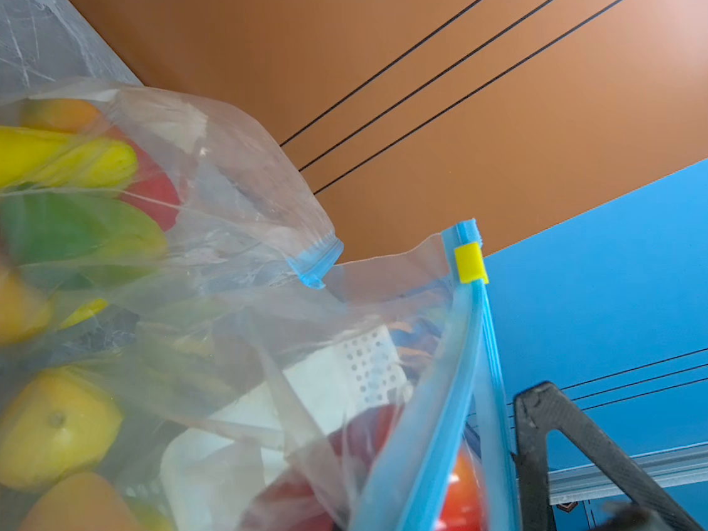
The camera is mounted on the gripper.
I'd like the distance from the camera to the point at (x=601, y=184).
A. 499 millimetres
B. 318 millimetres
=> A. 499 millimetres
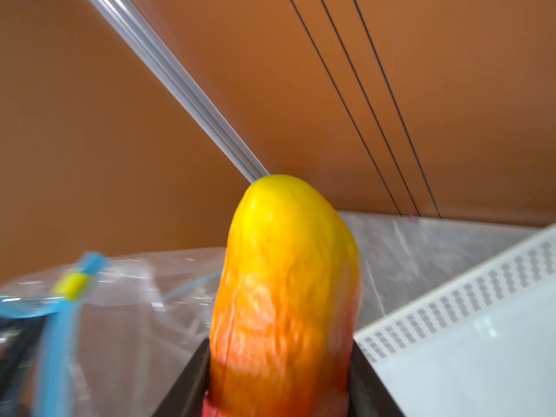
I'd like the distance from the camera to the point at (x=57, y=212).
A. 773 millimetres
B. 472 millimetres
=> B. 472 millimetres
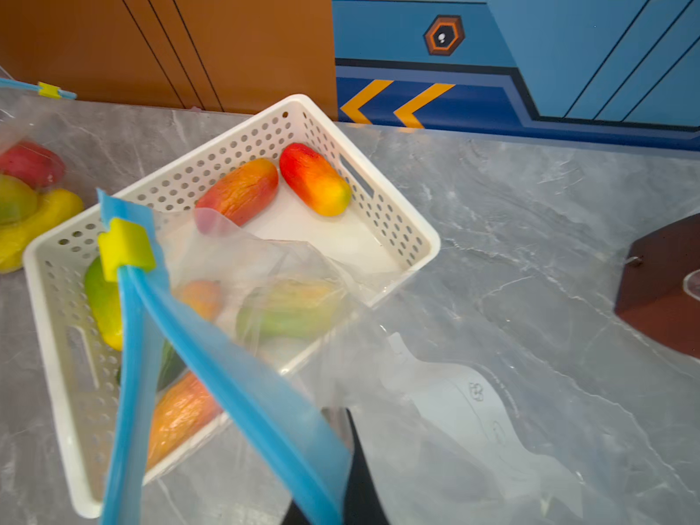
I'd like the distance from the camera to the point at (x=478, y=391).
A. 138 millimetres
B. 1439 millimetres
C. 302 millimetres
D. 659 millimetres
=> C. 302 millimetres
